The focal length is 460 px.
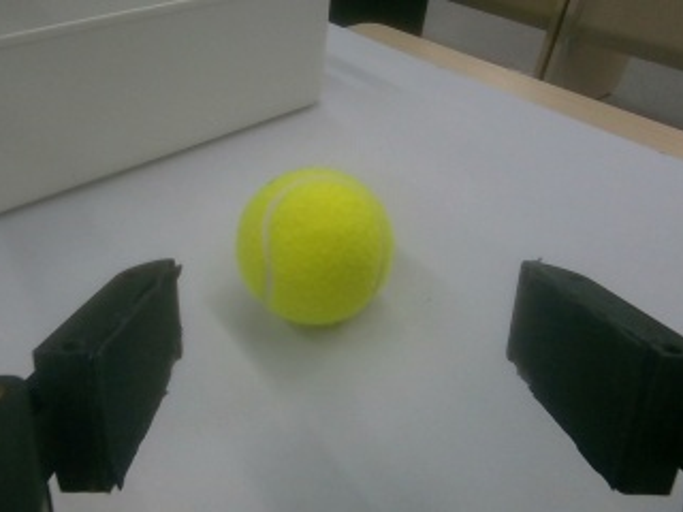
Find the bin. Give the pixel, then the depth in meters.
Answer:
(99, 97), 0.254 meters

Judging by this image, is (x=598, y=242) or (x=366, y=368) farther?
(x=598, y=242)

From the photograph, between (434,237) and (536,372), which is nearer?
(536,372)

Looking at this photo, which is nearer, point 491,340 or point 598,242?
point 491,340

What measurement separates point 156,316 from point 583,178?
0.31m

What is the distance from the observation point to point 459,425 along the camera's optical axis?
7.23 inches

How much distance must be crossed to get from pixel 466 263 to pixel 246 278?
12.0 centimetres

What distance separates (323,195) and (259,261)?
3.6cm

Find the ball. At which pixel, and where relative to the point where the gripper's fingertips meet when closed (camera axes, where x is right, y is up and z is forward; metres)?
[314,246], offset (-0.010, 0.012, 0.059)

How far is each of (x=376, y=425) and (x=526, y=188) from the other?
0.19 m

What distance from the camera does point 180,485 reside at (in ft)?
0.52

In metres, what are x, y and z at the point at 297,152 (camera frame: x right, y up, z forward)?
(-0.031, 0.072, 0.319)

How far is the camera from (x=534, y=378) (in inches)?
3.67

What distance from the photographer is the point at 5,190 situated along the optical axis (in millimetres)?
247

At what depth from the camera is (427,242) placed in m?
0.26

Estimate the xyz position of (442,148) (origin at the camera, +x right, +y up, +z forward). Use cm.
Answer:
(7.0, 7.6, 33.3)

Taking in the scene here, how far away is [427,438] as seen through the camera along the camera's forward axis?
7.04 inches

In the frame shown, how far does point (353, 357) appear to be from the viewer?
0.20 metres

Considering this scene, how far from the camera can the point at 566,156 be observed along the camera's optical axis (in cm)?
33.3
